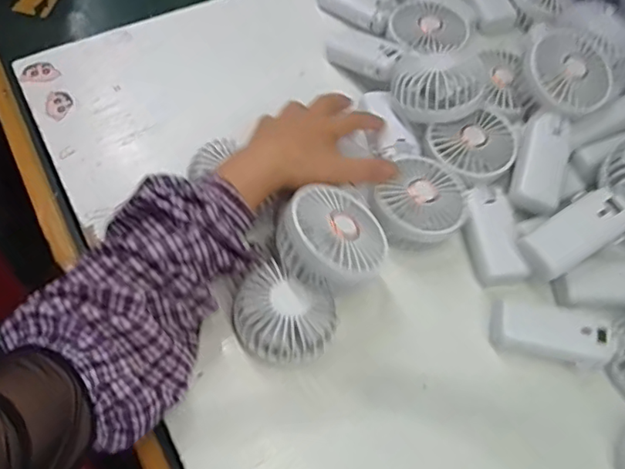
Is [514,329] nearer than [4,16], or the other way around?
[514,329]

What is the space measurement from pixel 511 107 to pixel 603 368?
268mm

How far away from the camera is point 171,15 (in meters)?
0.659

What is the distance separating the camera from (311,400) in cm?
44.5

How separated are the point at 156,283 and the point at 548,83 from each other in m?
0.421

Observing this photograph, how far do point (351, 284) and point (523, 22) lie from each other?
0.456 meters

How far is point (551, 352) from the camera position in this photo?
0.467 meters

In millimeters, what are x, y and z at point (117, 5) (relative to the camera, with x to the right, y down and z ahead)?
(-252, -296, 713)

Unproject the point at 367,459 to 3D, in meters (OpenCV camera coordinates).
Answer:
(0.043, 0.175, 0.425)

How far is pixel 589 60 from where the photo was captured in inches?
21.99

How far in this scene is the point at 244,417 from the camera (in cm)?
43.2

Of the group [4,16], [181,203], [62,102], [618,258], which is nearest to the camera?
[181,203]

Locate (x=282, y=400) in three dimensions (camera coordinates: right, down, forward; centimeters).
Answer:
(-2.5, 13.5, 44.2)

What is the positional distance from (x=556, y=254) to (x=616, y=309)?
7.5 cm

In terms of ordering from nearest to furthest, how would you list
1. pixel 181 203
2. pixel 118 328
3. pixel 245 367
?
pixel 118 328, pixel 181 203, pixel 245 367

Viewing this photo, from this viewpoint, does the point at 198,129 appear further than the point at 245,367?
Yes

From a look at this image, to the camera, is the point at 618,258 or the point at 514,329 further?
the point at 618,258

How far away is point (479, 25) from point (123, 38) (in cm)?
42.4

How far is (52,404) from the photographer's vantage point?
0.311m

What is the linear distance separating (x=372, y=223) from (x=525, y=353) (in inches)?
6.71

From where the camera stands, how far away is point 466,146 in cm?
55.9

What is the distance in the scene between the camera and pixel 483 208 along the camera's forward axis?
0.531m

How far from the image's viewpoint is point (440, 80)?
20.83 inches
